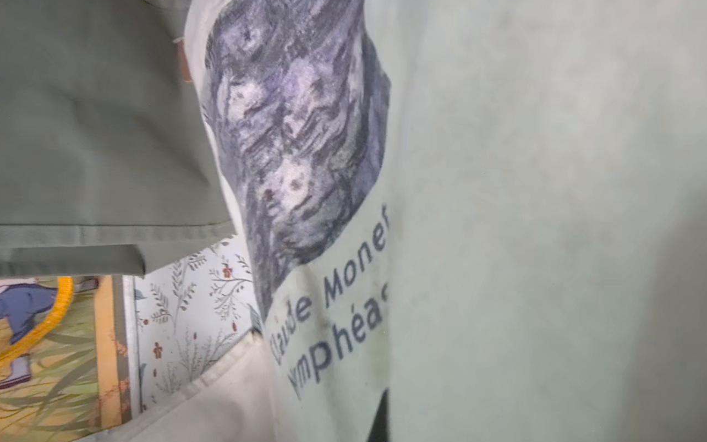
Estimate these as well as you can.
Looking through the camera, the spot at column 279, row 125 is about 16 centimetres away.
From the lens, the spot at column 122, row 52 is about 34 centimetres away.
The spot at column 72, row 284 sits 45 centimetres from the camera.
In this image, the depth of the spot at column 170, row 380 is roughly 44 centimetres.
The distance from the camera to the spot at column 108, row 55 is 33 centimetres.
The camera is separated from the spot at column 124, row 12 by 36 centimetres.
The camera sees the spot at column 379, row 412 at a depth of 8 centimetres.
